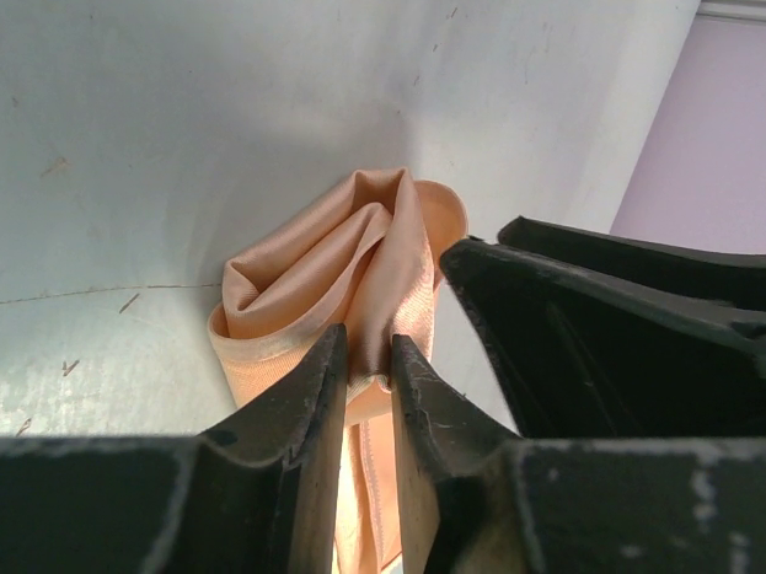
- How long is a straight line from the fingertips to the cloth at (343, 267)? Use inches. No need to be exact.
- 1 in.
